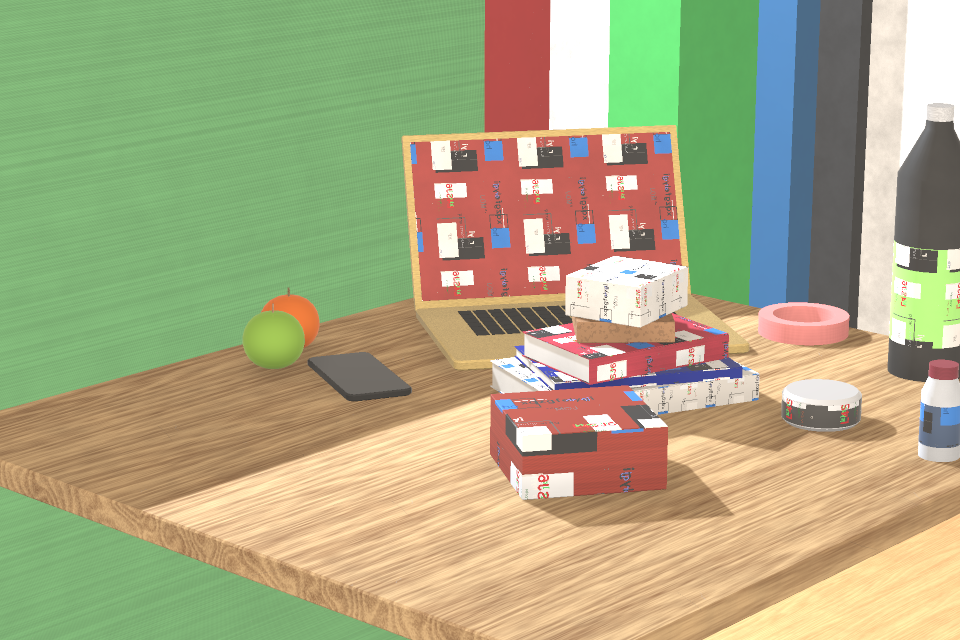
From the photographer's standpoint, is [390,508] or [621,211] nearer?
[390,508]

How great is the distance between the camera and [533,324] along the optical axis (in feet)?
9.21

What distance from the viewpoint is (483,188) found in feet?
9.57

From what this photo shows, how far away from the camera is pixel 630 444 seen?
2.25 m

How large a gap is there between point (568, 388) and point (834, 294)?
2888mm

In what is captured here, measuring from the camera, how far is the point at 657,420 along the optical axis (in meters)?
2.27

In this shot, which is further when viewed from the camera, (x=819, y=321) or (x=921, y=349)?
(x=819, y=321)

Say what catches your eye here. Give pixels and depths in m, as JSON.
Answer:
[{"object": "book", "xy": [623, 356], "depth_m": 2.480}, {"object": "box", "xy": [626, 291], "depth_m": 2.488}]

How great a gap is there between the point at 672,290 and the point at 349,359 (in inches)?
15.62

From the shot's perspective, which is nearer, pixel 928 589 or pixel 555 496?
pixel 555 496

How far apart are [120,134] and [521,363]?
22.14 inches

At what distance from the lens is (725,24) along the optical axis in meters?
4.97

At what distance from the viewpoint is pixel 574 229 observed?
2.93 meters

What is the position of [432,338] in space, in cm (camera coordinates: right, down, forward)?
(-5.7, 2.2, 278.2)

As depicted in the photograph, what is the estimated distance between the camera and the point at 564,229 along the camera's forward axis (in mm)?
2931

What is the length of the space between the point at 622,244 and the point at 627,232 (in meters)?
0.02

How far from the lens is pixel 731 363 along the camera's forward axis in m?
2.54

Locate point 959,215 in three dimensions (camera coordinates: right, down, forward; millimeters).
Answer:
(536, -117, 2576)
